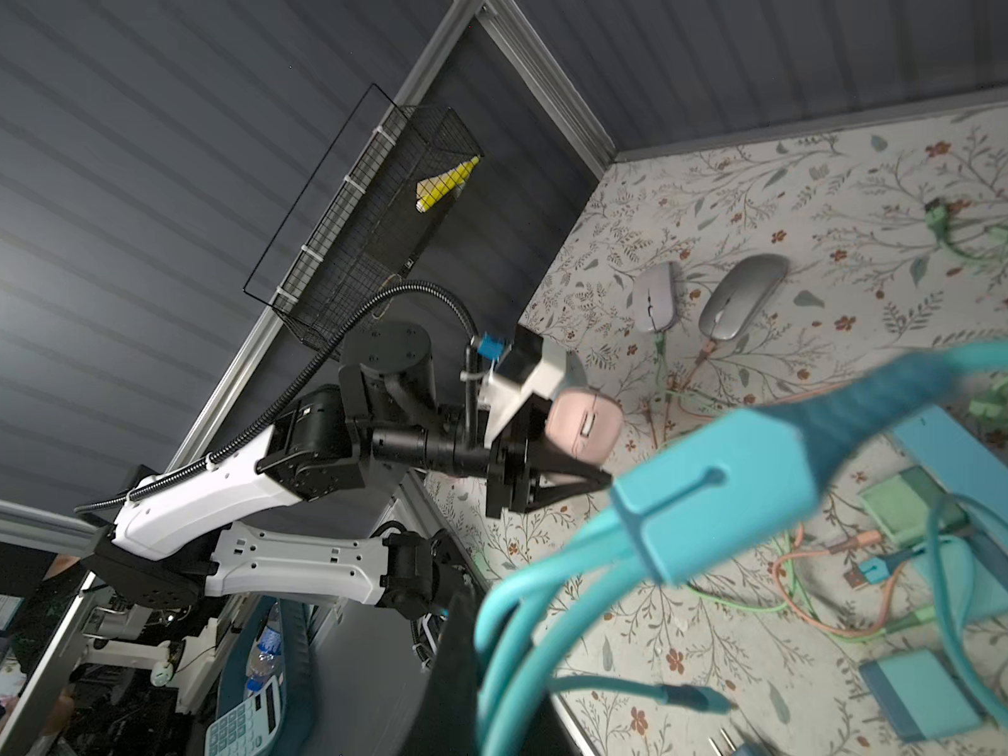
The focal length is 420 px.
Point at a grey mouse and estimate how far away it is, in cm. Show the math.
Position in the image: (738, 297)
Edge pixels: (709, 336), (771, 254)
Size in the image = √((771 − 709)² + (336 − 254)²) = 103 px
True size ≈ 11.5 cm
Distance from the camera = focal length × true size / size in the image = 420 × 11.5 / 103 = 46.9 cm
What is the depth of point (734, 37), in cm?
53.7
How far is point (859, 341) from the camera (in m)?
0.408
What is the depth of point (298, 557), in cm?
49.6
